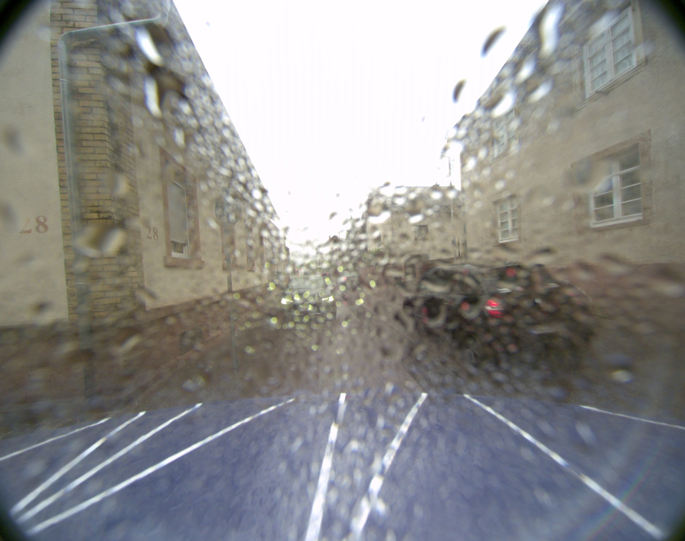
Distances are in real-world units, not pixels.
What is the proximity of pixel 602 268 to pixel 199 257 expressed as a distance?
9.05m

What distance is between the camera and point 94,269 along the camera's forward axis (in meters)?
2.85

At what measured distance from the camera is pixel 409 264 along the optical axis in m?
21.3

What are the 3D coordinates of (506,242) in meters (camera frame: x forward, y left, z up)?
(8.25, -5.58, 1.04)

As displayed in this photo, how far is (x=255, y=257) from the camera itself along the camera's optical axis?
11.4 metres

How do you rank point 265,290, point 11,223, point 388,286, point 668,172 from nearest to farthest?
point 11,223
point 668,172
point 265,290
point 388,286

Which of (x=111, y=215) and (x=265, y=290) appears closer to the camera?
(x=111, y=215)

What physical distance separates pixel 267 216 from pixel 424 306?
1101 centimetres

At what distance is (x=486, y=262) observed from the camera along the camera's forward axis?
9023 millimetres

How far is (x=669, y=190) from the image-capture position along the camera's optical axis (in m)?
4.24

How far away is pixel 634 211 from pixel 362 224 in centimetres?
2371

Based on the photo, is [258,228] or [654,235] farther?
[258,228]

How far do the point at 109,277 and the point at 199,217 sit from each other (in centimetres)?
305

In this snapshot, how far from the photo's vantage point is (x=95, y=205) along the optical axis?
2849 mm

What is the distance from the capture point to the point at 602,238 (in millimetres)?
5283

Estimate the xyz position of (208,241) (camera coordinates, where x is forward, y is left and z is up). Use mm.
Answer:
(6038, 3406, 794)

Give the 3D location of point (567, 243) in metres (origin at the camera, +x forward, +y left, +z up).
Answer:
(6.02, -5.60, 0.74)

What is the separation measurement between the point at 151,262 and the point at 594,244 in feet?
29.2

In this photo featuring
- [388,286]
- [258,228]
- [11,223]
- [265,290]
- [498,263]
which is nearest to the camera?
[11,223]

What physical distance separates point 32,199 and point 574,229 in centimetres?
973

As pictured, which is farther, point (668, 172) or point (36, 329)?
point (668, 172)

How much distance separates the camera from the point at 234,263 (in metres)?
8.01

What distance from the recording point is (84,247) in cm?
283
